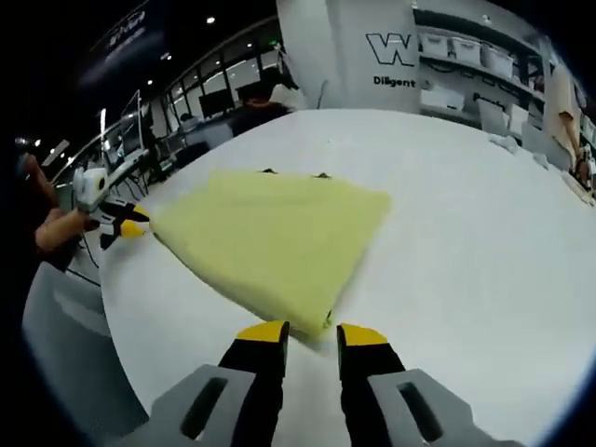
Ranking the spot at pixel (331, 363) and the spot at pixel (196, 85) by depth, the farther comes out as the spot at pixel (196, 85).
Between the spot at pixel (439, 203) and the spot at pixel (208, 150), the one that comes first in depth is the spot at pixel (439, 203).
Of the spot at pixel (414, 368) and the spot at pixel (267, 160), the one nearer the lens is the spot at pixel (414, 368).
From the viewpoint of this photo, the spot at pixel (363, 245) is 184 mm away.
